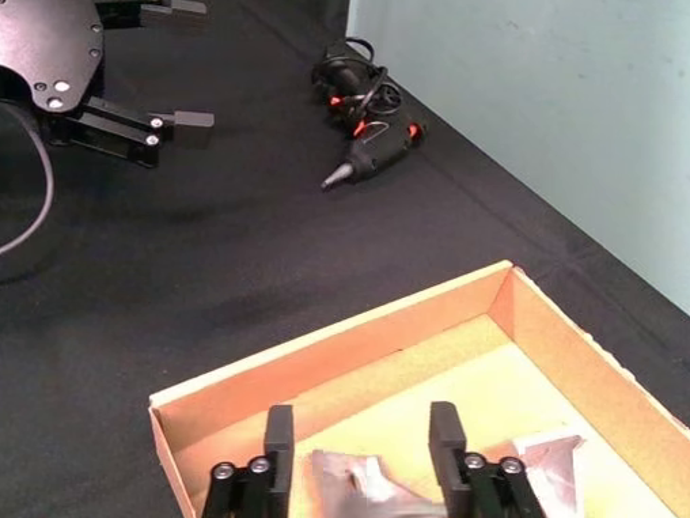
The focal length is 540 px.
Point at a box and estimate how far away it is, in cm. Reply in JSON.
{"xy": [478, 341], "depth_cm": 30.3}
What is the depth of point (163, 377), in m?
0.26
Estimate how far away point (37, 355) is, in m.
0.25
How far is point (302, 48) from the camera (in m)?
0.56
